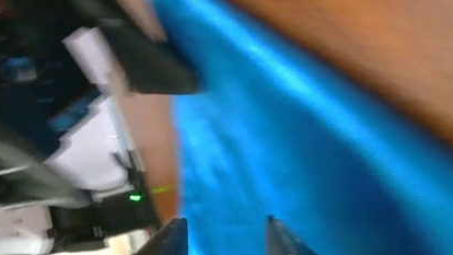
Report the distance the bright blue satin cloth napkin located at [282, 139] lies ahead of the fingertips along the gripper's heading. Use meters. Just the number.

0.035

Sideways distance, fingertips to the bright blue satin cloth napkin located at [282, 139], in meters? Just the number. Use signs: + is left.

-0.022

